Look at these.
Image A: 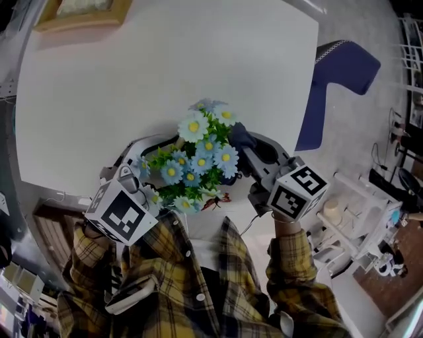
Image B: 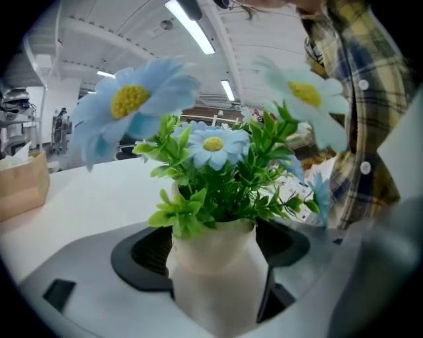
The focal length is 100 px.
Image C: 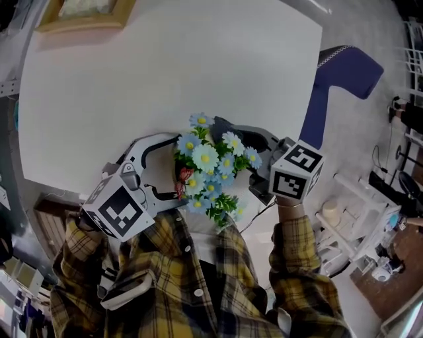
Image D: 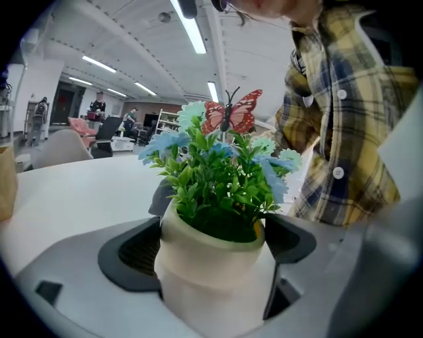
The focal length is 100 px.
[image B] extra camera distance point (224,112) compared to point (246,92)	1.36 m
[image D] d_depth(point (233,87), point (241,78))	0.51 m
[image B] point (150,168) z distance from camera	0.33 m
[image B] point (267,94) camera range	2.71 m
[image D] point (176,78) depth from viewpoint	2.76 m
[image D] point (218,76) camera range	2.31 m
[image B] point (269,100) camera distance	3.04 m
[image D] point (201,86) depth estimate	3.05 m
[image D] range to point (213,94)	2.80 m
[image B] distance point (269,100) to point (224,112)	2.03 m
